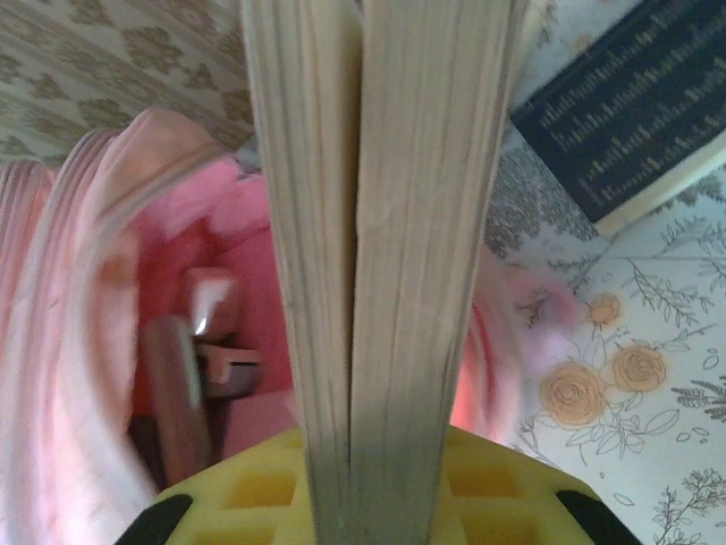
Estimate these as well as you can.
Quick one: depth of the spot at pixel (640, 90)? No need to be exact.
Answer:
Depth: 28cm.
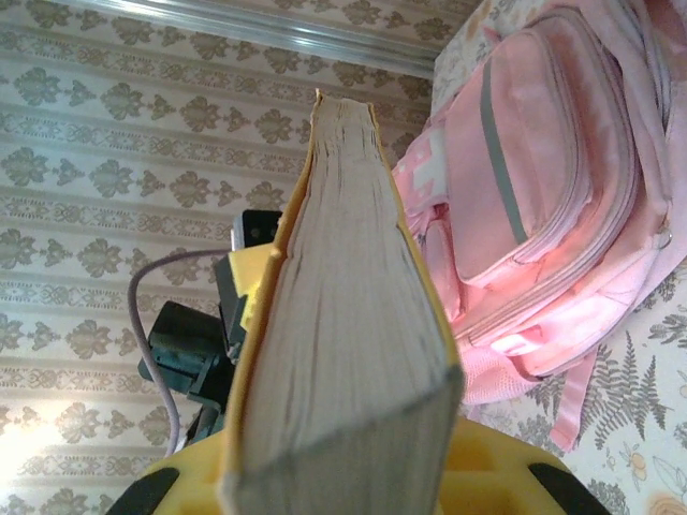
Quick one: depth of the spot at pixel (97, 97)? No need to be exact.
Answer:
Depth: 74cm.
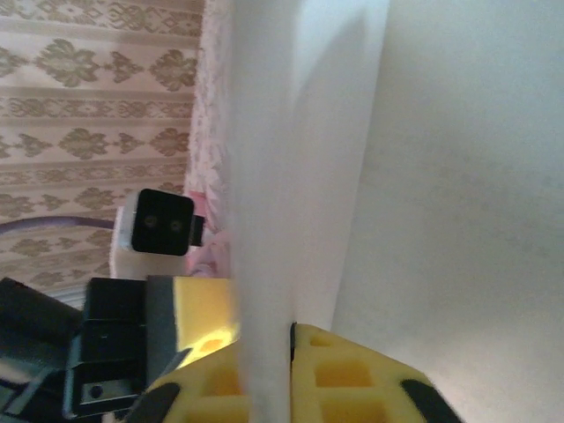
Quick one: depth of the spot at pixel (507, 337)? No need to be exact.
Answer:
Depth: 12cm.
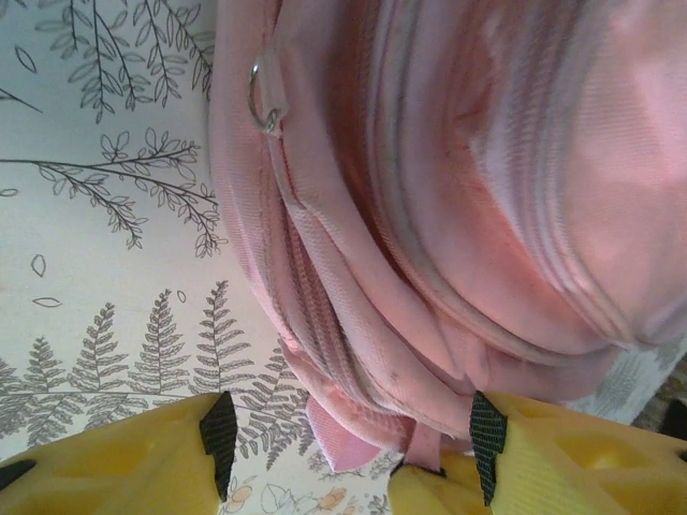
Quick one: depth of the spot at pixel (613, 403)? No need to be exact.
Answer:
Depth: 53cm.
